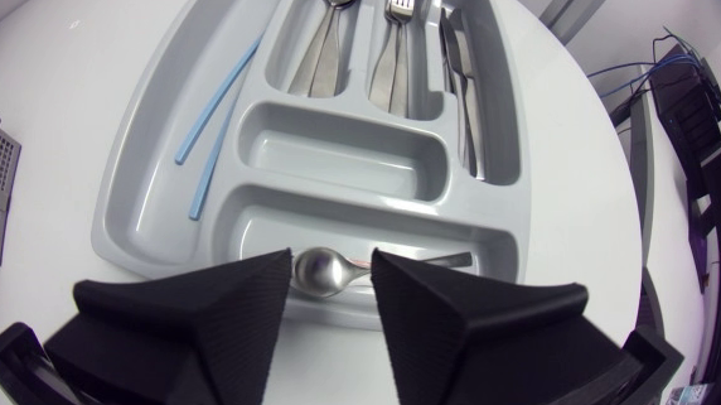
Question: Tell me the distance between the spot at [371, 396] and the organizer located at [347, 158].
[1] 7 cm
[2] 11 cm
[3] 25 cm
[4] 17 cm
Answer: [4] 17 cm

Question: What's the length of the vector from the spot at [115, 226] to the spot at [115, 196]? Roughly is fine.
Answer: 2 cm

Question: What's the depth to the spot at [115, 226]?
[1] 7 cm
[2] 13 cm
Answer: [2] 13 cm

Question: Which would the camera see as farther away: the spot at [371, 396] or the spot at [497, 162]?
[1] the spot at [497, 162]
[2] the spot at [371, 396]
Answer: [1] the spot at [497, 162]

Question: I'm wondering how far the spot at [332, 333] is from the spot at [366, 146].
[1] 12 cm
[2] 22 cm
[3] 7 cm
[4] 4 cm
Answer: [1] 12 cm

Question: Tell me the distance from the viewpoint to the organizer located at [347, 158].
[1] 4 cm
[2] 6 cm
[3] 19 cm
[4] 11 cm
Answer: [3] 19 cm

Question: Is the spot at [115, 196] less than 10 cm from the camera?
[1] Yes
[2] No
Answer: [2] No

